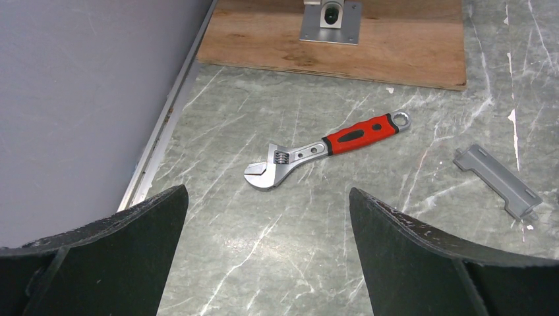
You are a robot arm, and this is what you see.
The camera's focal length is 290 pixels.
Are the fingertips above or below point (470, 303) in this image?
Above.
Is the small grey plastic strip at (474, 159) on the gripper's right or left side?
Right.
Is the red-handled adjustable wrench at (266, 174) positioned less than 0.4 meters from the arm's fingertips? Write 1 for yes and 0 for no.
1
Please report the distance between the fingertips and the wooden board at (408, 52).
~0.427 meters.
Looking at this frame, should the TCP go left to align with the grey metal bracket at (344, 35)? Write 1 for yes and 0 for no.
0
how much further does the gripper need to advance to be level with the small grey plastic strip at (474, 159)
~0.168 meters.
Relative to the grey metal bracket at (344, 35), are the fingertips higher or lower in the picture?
Lower.
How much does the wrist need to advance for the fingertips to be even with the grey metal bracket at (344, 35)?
~0.389 meters.
